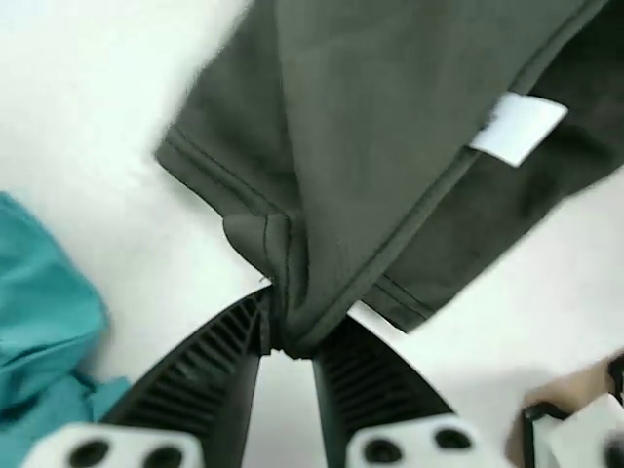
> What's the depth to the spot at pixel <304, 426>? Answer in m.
0.273
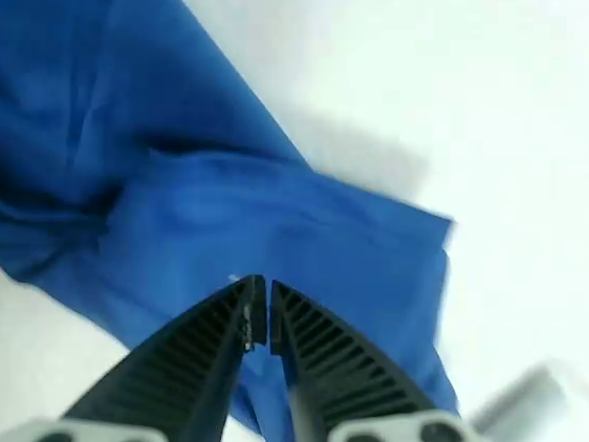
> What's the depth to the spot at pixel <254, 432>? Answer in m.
0.206
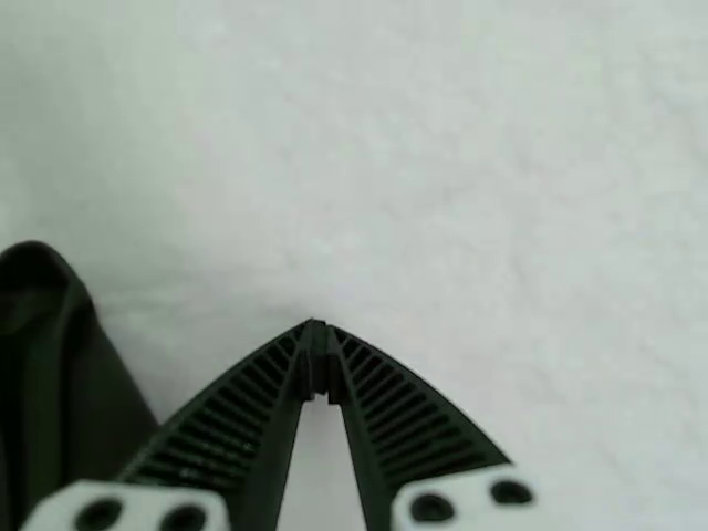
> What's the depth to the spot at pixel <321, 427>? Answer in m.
0.140
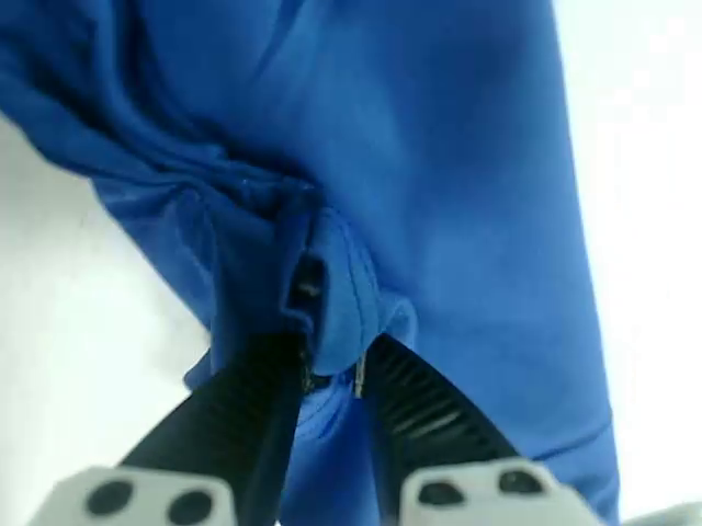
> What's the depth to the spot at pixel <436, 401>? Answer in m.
0.099
